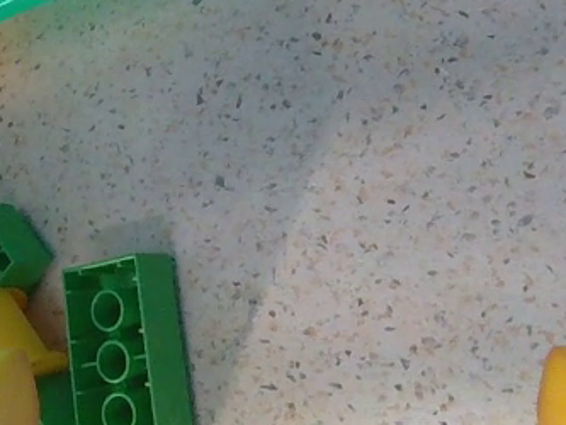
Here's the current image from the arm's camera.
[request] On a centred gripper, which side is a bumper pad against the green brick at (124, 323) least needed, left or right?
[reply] right
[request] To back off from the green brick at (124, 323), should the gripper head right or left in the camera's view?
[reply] right
